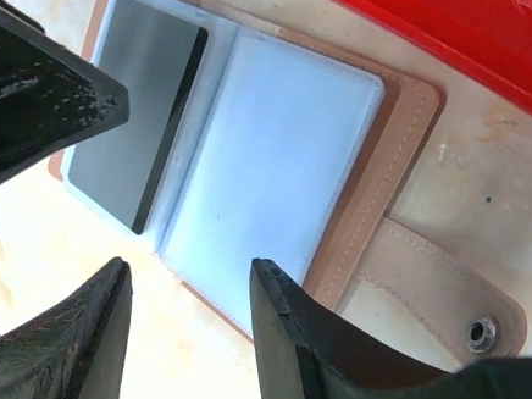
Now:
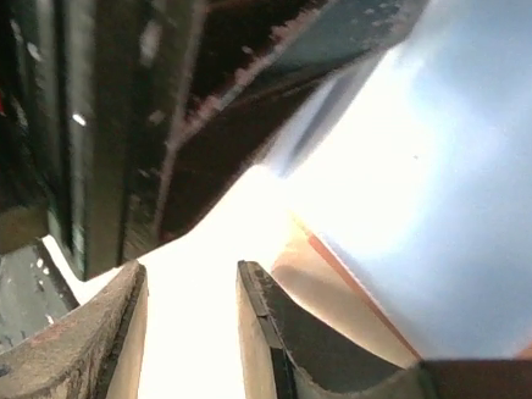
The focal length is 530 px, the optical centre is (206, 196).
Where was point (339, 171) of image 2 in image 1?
[195, 217]
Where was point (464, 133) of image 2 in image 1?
[253, 181]
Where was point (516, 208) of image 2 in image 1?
[284, 216]
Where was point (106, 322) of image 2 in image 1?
moved
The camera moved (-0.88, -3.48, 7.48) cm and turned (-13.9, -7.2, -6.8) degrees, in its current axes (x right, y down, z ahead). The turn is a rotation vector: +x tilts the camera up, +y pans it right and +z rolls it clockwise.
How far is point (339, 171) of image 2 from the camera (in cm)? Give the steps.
Same point in image 1: (195, 217)
Lens distortion: small
Without the rotation = (195, 217) rotated by (13.9, 7.2, 6.8) degrees = (268, 89)
Shift in y = 89 − 171 = -82 px
Pixels from centre = 89 − 196 = -107 px
Depth = (focal length × move down − pixels from centre × move ahead) ÷ shift = (530 × (-3.48) − (-107) × 7.48) ÷ (-82) = (-1844.4 − (-800.36)) ÷ (-82) = -1044.04 ÷ (-82) = 12.7 cm
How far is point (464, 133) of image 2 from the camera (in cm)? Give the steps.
Same point in image 1: (253, 181)
Lens distortion: small
Without the rotation = (253, 181) rotated by (13.9, 7.2, 6.8) degrees = (334, 58)
Shift in x = 334 − 464 = -130 px
Pixels from centre = 334 − 206 = 128 px
Depth = (focal length × move right − pixels from centre × move ahead) ÷ shift = (530 × (-0.88) − 128 × 7.48) ÷ (-130) = (-466.4 − 957.44) ÷ (-130) = -1423.84 ÷ (-130) = 11.0 cm
